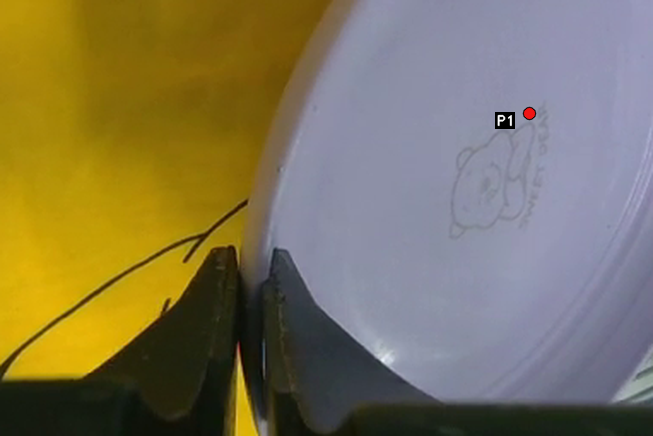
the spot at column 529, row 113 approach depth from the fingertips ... 60mm.
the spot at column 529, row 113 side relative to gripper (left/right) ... Right.
